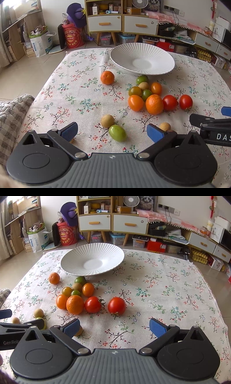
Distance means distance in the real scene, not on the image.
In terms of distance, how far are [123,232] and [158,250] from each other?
0.450 meters

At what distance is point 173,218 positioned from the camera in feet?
2.696

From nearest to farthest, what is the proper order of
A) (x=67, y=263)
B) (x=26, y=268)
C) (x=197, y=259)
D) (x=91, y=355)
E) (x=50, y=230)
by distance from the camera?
(x=91, y=355)
(x=67, y=263)
(x=26, y=268)
(x=197, y=259)
(x=50, y=230)

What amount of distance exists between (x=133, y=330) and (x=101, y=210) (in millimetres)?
1187

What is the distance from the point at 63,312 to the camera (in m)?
0.231

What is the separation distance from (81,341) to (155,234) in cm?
118.0

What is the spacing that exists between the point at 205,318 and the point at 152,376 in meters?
0.295

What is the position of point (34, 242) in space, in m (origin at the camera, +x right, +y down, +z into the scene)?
(-1.141, -0.737, 1.074)

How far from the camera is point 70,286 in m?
0.292

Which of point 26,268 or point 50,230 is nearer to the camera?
point 26,268

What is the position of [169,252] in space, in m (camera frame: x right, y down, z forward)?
(0.674, -0.510, 1.121)

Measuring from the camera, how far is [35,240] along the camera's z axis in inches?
41.44

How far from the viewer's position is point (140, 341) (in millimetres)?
192

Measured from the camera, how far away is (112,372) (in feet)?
0.130

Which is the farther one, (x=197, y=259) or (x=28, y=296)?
(x=197, y=259)

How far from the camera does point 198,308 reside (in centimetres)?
23.7

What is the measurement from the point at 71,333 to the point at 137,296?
20.0cm

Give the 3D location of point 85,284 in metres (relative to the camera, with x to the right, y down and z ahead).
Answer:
(-0.072, -0.024, 0.258)

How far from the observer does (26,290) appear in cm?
27.9

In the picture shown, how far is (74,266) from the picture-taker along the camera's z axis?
32.2 centimetres

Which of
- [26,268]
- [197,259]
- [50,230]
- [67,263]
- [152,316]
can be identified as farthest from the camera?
[50,230]

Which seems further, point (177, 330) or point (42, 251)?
point (42, 251)

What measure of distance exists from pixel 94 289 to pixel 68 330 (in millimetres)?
173
